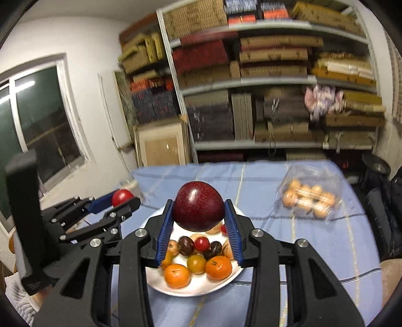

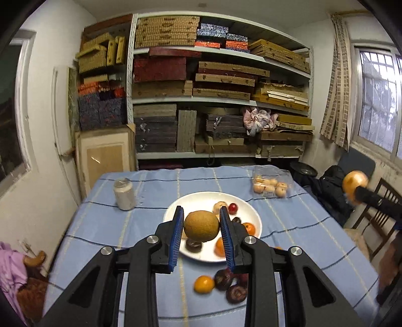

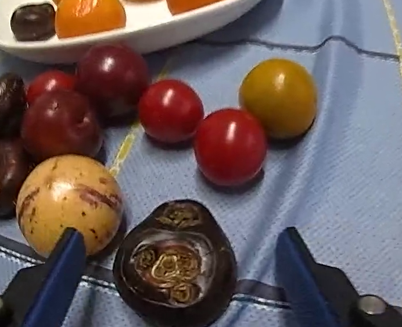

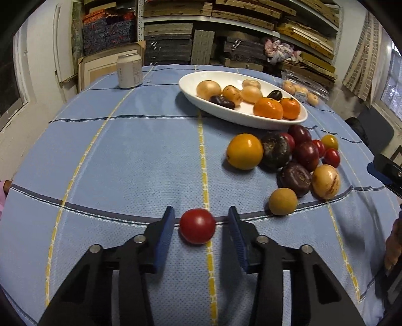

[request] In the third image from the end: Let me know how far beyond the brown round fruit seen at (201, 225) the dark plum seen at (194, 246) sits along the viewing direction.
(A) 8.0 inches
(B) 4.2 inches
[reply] A
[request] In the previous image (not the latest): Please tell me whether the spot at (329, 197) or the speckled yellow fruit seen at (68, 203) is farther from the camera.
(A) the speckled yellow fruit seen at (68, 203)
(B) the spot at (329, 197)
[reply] B
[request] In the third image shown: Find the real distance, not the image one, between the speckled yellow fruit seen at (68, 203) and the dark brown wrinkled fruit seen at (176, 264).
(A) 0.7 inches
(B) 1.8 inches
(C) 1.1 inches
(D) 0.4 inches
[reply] B
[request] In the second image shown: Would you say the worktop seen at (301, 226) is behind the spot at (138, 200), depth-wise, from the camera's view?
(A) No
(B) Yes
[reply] A
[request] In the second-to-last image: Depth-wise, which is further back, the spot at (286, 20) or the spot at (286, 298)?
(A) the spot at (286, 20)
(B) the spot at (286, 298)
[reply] A
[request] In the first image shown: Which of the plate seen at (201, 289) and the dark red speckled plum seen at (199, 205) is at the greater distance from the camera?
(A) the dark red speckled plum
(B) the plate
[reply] B
